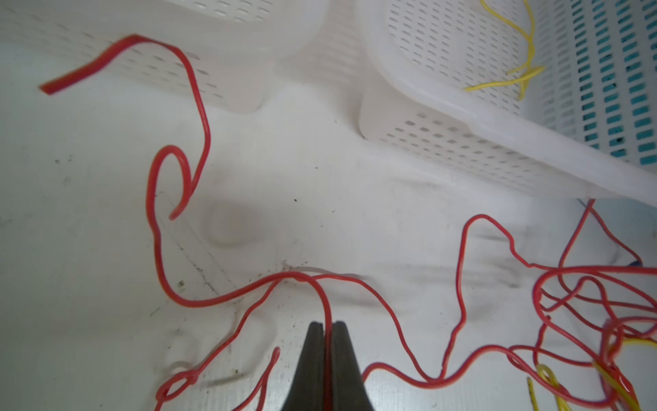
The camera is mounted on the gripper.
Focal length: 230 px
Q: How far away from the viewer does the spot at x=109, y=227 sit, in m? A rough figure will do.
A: 0.15 metres
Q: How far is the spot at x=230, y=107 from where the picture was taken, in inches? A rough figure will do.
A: 7 inches
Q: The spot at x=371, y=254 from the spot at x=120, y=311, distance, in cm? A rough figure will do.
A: 17 centimetres
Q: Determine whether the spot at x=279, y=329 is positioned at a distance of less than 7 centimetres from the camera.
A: no
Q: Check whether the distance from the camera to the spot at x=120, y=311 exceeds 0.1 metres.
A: yes
